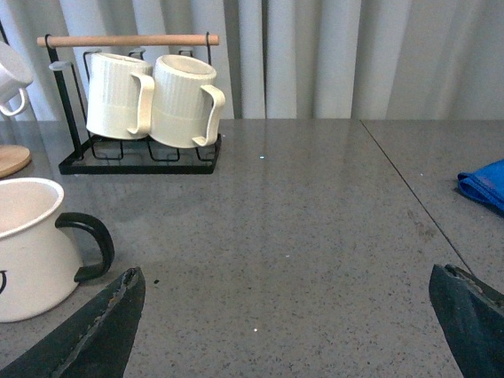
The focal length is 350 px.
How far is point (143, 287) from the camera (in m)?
0.101
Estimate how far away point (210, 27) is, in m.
0.644
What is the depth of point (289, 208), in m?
0.426
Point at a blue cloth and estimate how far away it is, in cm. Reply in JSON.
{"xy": [500, 184], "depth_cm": 41.6}
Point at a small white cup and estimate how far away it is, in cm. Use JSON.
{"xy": [120, 93], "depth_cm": 44.2}
